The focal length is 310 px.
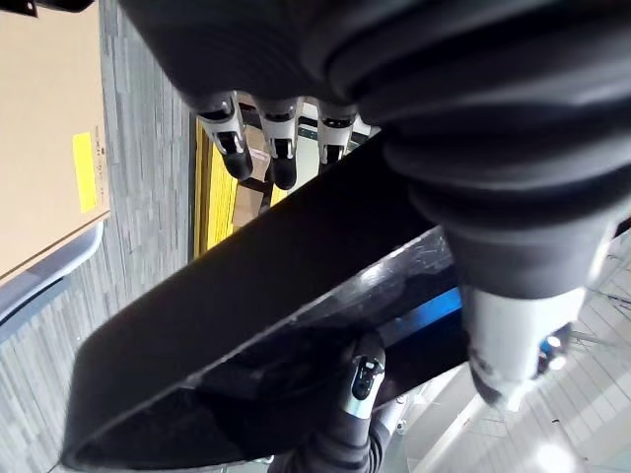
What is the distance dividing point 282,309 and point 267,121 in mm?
101

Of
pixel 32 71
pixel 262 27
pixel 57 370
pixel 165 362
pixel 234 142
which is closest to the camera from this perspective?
pixel 262 27

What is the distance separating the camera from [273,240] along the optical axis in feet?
0.332

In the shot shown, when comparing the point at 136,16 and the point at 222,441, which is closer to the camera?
the point at 136,16

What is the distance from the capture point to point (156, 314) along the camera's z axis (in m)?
0.106

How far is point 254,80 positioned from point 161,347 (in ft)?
0.279

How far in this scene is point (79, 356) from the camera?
114 millimetres

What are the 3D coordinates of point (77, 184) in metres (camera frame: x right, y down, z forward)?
(-0.308, -0.087, 0.390)

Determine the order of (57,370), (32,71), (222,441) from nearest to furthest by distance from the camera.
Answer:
1. (222,441)
2. (32,71)
3. (57,370)

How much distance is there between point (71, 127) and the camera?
35.9 centimetres

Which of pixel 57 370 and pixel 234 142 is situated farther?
pixel 57 370

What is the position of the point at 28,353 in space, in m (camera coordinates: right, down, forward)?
(-0.961, 0.326, 1.003)

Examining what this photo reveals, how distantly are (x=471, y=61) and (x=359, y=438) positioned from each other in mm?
201

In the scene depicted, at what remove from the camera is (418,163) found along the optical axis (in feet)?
0.205

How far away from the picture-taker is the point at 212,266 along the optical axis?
10.6 cm

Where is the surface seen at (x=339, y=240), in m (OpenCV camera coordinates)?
(0.005, -0.004, 0.093)

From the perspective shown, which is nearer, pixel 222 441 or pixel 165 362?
pixel 165 362

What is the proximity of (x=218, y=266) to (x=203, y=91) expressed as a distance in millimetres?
54

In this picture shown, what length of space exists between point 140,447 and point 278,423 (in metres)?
0.103

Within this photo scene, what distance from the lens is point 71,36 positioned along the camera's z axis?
1.074 ft

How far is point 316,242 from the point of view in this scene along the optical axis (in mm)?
96

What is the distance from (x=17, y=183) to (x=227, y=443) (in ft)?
1.072

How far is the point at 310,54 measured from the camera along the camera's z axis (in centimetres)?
6.1
